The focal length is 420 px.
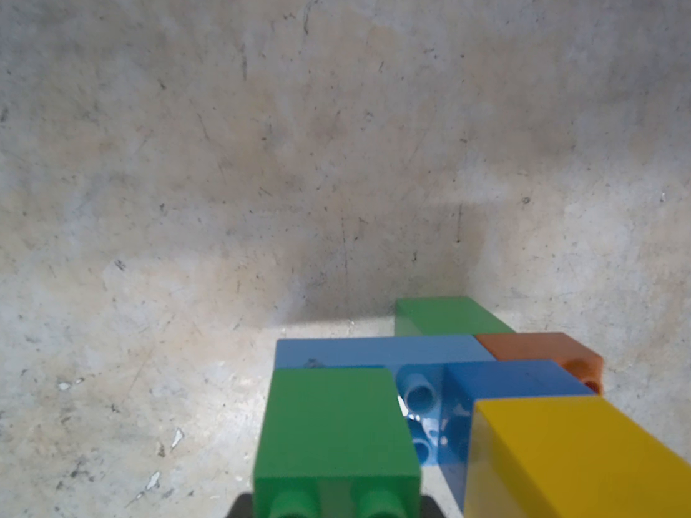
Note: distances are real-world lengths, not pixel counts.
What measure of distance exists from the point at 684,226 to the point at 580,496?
169 mm

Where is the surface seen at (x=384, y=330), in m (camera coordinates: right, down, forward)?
(0.016, 0.028, 0.173)

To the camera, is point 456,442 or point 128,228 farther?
point 128,228

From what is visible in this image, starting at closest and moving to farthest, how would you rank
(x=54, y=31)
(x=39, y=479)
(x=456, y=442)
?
1. (x=456, y=442)
2. (x=54, y=31)
3. (x=39, y=479)

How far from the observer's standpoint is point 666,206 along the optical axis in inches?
7.25

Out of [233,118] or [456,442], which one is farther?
[233,118]

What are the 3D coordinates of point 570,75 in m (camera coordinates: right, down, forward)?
(0.084, -0.065, 0.165)

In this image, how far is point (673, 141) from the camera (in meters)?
0.178

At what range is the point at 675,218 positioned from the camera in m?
0.186

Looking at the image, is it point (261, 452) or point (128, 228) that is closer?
point (261, 452)

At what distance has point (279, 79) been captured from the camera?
14.6cm

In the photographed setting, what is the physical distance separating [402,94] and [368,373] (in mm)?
100

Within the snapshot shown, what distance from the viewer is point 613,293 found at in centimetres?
18.8

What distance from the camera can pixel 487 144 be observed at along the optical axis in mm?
164

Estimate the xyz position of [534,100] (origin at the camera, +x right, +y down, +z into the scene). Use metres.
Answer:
(0.071, -0.056, 0.164)

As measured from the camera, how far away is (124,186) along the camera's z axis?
0.473 feet

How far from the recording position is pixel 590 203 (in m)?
0.177

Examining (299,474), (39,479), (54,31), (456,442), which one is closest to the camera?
(299,474)

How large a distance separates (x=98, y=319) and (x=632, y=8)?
228 millimetres

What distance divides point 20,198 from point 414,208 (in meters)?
0.142

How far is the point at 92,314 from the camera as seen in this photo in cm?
15.1

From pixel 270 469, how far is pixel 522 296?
0.143 metres

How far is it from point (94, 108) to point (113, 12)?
0.096ft
